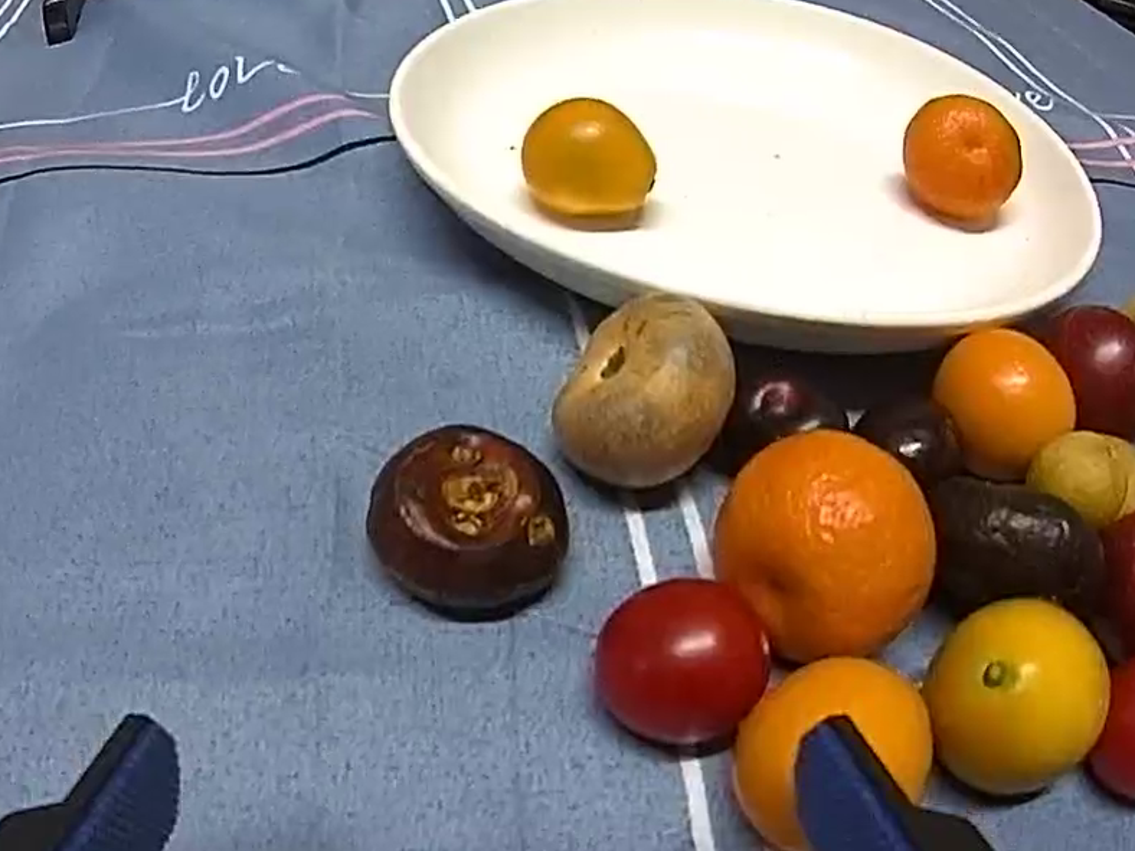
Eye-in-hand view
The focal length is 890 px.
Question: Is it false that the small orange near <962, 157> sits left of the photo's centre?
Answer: yes

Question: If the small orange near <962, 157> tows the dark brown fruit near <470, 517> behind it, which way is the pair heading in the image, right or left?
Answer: right

